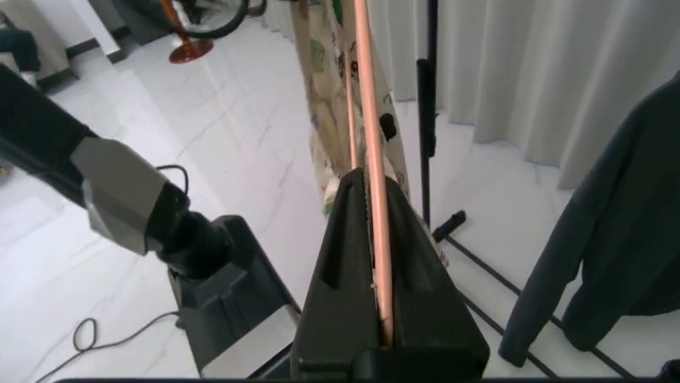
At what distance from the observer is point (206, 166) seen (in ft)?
6.215

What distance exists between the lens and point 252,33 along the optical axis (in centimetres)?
306.9

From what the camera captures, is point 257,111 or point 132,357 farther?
point 257,111

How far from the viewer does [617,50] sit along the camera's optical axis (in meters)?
0.971

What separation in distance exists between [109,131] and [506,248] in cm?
258.2

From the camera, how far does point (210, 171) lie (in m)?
1.859

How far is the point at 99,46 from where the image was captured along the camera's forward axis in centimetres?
340.2

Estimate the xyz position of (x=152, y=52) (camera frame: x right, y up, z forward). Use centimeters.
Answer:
(-179.6, 135.0, 327.2)

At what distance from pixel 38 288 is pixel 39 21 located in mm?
2684

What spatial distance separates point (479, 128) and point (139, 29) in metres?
3.349

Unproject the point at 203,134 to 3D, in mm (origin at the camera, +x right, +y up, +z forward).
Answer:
(-837, 358, 2120)

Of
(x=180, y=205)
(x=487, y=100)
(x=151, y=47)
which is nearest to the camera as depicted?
(x=180, y=205)

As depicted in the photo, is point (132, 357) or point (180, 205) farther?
point (132, 357)

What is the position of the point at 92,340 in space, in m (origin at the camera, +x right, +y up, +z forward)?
(-0.929, -0.564, 1.274)

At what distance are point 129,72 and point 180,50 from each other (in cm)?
49.3

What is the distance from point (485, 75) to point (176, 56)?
2747 millimetres

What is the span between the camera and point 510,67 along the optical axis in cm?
134.0

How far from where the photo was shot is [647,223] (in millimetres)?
484

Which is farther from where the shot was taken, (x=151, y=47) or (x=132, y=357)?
(x=151, y=47)

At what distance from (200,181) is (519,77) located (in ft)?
5.190

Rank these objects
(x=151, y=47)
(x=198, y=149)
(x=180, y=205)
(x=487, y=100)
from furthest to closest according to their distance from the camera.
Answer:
1. (x=151, y=47)
2. (x=198, y=149)
3. (x=487, y=100)
4. (x=180, y=205)

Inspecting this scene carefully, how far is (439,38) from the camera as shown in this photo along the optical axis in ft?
5.077

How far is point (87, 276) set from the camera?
149.5 cm
